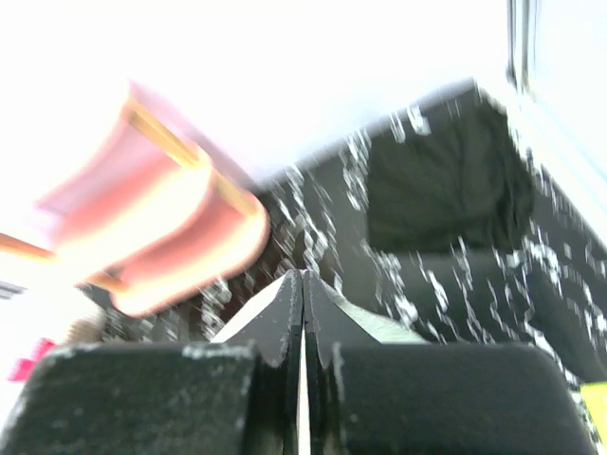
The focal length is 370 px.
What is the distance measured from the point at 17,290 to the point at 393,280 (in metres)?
0.902

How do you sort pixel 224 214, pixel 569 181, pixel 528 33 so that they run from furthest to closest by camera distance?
1. pixel 224 214
2. pixel 528 33
3. pixel 569 181

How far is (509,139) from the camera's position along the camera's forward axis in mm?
570

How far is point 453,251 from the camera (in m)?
0.540

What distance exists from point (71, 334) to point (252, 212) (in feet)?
1.434

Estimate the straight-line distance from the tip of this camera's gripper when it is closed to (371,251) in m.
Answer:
0.465

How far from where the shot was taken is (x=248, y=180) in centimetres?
76.4

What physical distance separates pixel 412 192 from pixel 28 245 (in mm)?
658

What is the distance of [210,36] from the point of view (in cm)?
51.3

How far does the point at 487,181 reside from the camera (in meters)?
0.505

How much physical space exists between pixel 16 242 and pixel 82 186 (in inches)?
5.52

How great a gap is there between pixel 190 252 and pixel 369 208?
1.254ft

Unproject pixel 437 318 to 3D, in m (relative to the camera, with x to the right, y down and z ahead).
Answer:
(0.180, 0.121, 0.511)

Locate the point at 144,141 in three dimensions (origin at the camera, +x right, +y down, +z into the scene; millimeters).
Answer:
(-272, -151, 619)

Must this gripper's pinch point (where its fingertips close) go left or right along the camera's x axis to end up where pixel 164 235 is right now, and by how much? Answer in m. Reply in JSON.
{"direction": "left", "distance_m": 0.218}

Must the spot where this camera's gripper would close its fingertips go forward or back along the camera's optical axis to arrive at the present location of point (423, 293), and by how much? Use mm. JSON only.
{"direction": "forward", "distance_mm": 387}

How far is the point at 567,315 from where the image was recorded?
0.444 metres

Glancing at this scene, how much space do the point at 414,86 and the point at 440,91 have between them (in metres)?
0.056

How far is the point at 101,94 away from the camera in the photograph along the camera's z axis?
47.8 cm

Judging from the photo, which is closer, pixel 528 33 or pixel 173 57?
pixel 173 57

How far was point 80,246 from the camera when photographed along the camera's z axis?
0.648m

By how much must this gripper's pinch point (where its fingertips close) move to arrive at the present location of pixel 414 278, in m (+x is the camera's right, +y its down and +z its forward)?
(0.161, 0.050, 0.401)

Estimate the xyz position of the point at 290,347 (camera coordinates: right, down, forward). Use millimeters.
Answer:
(-3, 24, 77)

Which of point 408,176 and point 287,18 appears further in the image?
point 408,176

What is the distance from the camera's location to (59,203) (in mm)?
690

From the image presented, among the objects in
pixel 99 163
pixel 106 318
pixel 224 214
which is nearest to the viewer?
pixel 99 163

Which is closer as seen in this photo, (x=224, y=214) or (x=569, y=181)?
(x=569, y=181)
